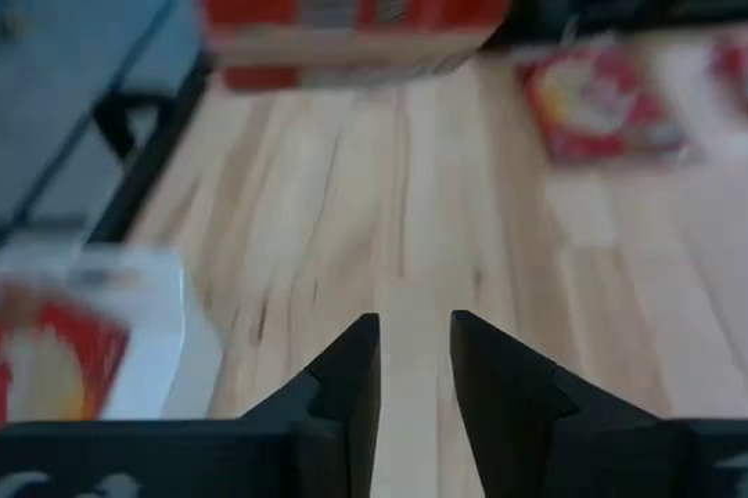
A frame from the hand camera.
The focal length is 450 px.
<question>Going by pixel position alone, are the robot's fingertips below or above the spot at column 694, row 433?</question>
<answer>above</answer>
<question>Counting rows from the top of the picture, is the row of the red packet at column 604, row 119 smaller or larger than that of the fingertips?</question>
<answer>smaller</answer>
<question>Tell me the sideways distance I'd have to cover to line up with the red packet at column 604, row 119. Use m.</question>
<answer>right: 0.192 m</answer>
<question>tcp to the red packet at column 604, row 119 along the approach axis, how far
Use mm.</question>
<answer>312 mm</answer>
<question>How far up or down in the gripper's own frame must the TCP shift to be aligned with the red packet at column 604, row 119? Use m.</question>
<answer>up: 0.033 m</answer>
